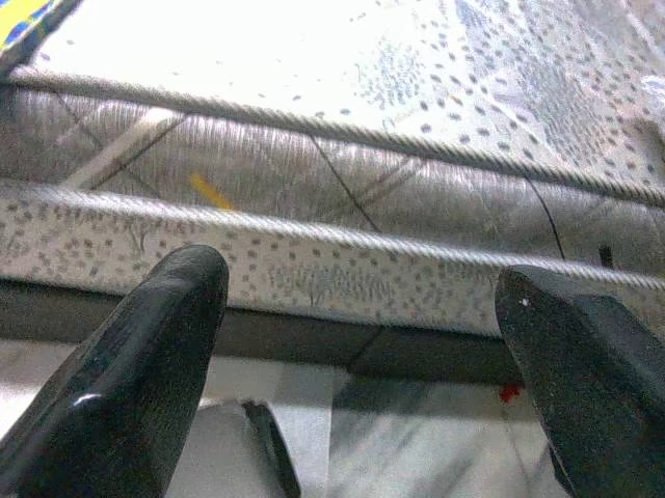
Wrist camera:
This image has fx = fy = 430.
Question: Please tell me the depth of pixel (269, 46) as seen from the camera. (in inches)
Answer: 10.4

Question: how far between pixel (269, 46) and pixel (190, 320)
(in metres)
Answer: 0.236

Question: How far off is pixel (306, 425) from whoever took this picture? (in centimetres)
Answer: 53.0

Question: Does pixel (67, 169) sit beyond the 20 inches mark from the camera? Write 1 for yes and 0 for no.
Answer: 0

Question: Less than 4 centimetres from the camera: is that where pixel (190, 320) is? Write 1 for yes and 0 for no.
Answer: 0

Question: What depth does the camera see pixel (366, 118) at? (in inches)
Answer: 9.8

